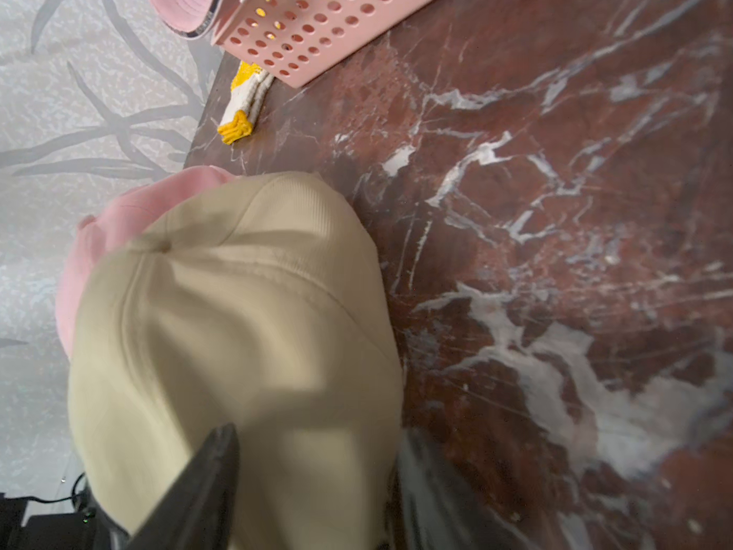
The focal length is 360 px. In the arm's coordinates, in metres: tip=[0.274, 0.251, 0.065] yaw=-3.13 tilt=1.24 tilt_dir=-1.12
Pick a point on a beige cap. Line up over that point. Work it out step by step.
Beige cap: pixel (234, 324)
Spot straight below the gripper: (332, 442)
Error right in the image ≈ -0.016 m
Error up in the image ≈ 0.029 m
Image right, in the arm's axes = (cos(yaw), sin(yaw)) = (cos(-3.13), sin(-3.13)) = (-1.000, -0.012)
Image up, in the arm's axes = (-sin(yaw), cos(yaw)) = (0.012, -1.000)
Move = error right × image right + error up × image up = -0.016 × (-1.000, -0.012) + 0.029 × (0.012, -1.000) = (0.016, -0.029) m
New position = tip + move = (0.274, 0.251) + (0.016, -0.029) = (0.290, 0.222) m
Distance to move = √(0.016² + (-0.029)²) = 0.033 m
Lined up to begin with (within 0.02 m)? 0.033 ≥ 0.02, so no
